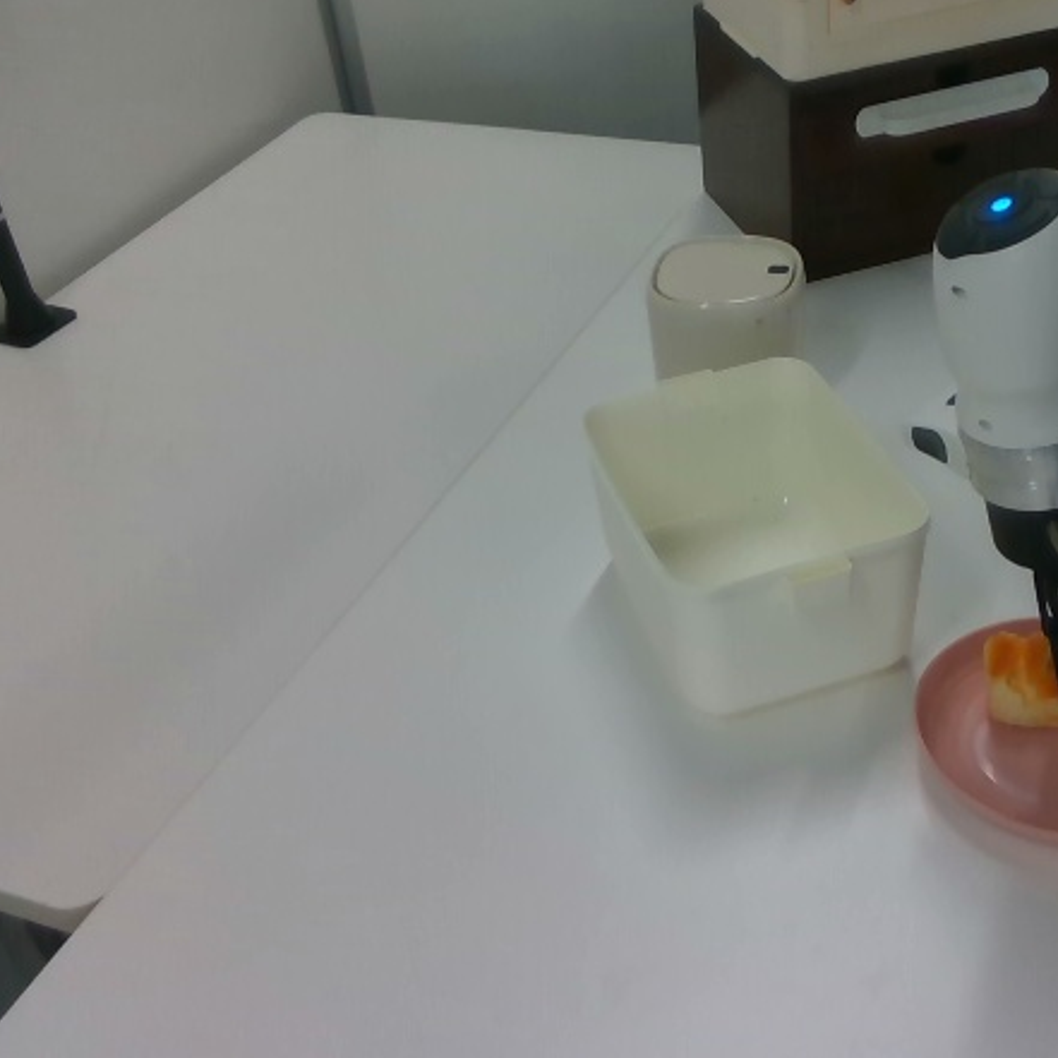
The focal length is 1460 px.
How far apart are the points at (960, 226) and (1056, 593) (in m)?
0.25
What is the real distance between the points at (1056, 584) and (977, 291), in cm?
21.4
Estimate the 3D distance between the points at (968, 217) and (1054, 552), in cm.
21.5
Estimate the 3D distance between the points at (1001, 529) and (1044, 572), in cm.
3.6
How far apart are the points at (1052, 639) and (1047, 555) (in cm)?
5.0
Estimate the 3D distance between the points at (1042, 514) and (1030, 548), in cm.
2.5
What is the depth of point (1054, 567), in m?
0.86
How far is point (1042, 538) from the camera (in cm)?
85.0
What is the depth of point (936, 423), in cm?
86.0
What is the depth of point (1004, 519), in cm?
85.6
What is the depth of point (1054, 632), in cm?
86.3
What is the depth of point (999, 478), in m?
0.82
